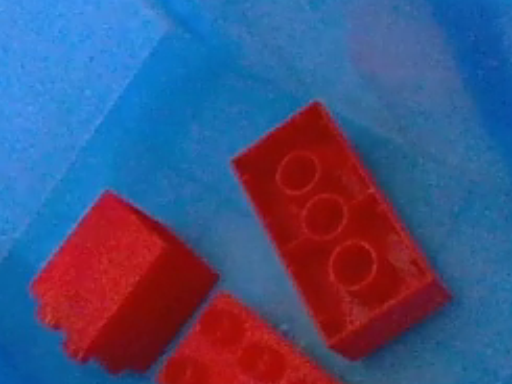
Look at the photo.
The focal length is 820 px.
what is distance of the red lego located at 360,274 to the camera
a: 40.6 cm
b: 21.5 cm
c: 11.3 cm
b: 21.5 cm

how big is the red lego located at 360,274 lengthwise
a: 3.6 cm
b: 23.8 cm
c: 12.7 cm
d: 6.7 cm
d: 6.7 cm

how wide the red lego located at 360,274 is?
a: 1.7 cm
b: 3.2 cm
b: 3.2 cm

